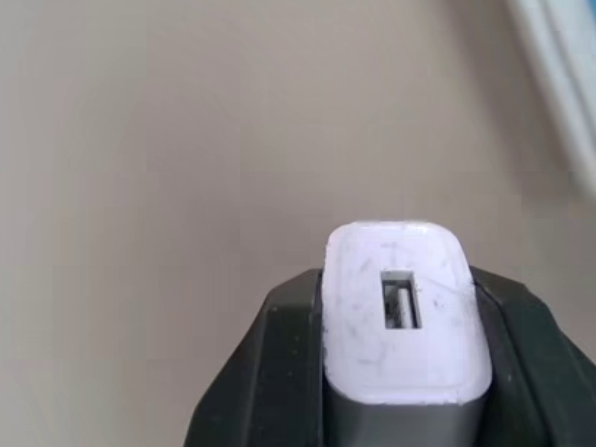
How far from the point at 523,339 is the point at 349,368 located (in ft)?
0.070

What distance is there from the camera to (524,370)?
0.211ft

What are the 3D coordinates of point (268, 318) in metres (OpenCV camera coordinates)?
(-0.004, 0.012, 0.075)

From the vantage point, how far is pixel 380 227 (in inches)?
3.58

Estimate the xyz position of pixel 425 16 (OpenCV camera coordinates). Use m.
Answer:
(0.031, -0.051, 0.142)

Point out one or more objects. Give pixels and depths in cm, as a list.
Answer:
- white charger (401, 330): 7.5 cm

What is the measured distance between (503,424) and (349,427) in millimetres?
18

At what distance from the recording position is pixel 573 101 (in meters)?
0.115

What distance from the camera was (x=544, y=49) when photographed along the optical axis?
0.117m

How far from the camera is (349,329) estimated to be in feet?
0.247

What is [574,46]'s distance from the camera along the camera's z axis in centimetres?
11.3

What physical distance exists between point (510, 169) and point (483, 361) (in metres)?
0.081

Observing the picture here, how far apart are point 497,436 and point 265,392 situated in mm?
29

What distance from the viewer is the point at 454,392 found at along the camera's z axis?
68 mm

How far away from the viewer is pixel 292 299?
7.9 cm
